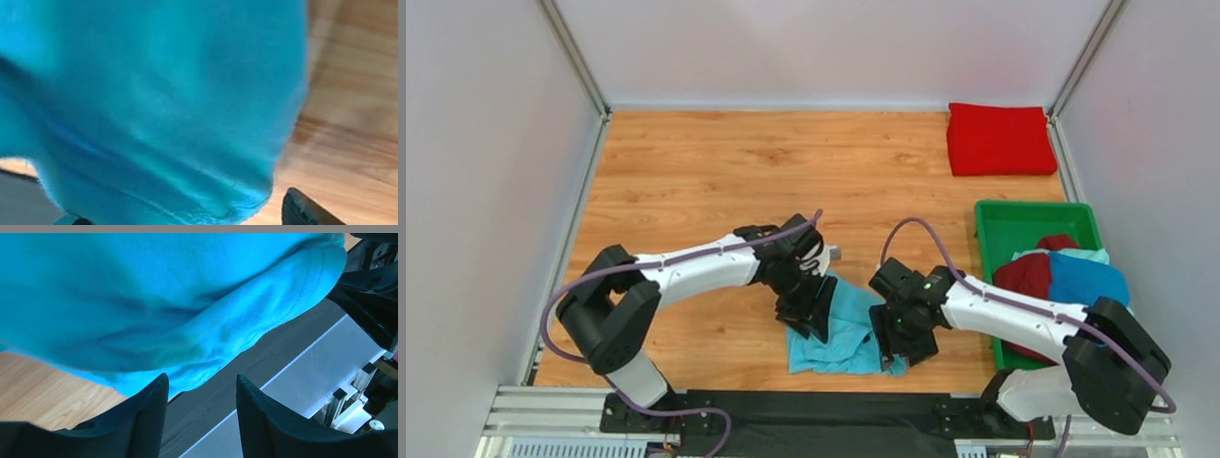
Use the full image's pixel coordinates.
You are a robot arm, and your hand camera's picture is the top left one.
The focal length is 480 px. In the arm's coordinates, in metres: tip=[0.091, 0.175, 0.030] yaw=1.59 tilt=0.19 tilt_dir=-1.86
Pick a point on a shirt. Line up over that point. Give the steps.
Shirt: pixel (145, 202)
Spot straight below the gripper: (198, 202)
Error right in the image ≈ -0.016 m
Error up in the image ≈ 0.001 m
Image right, in the arm's axes = (cos(yaw), sin(yaw)) = (cos(1.59), sin(1.59)) = (-0.019, 1.000)
Image up, in the arm's axes = (-sin(yaw), cos(yaw)) = (-1.000, -0.019)
Move = error right × image right + error up × image up = -0.016 × (-0.019, 1.000) + 0.001 × (-1.000, -0.019) = (-0.001, -0.016) m
Goal = tip + move = (0.091, 0.175) + (-0.001, -0.016) = (0.090, 0.159) m
Distance to move = √((-0.001)² + (-0.016)²) = 0.016 m
Already lined up (within 0.02 m)? 0.016 < 0.02, so yes
